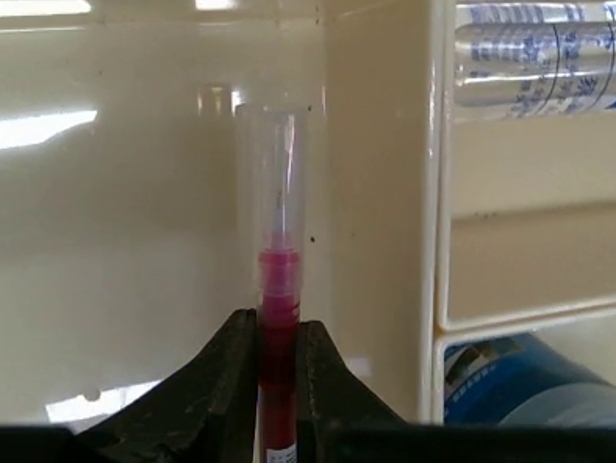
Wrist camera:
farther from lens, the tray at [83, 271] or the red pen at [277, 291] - the tray
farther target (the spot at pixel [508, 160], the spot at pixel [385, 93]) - the spot at pixel [508, 160]
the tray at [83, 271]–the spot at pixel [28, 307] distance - 19 mm
